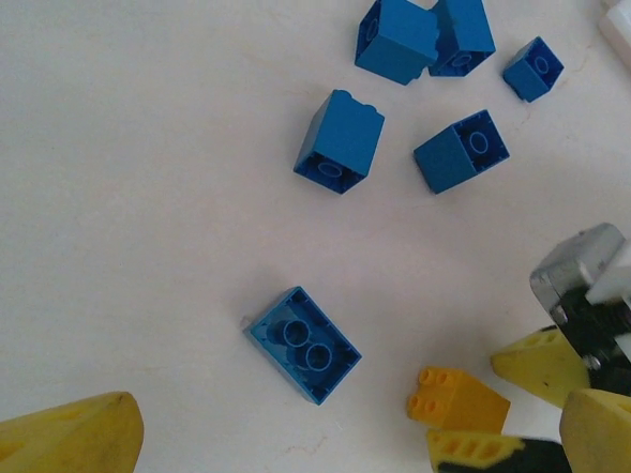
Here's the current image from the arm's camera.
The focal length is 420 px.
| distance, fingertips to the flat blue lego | 10.9 cm |
